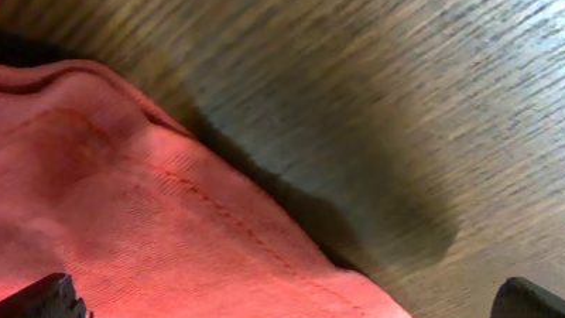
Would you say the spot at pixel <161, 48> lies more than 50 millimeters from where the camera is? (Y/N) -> Y
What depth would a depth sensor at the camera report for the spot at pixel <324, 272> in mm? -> 108 millimeters
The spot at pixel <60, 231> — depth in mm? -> 94 millimeters
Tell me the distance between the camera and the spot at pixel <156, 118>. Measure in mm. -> 80 millimeters
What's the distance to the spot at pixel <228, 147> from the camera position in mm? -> 85 millimeters
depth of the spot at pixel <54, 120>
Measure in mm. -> 77 millimeters
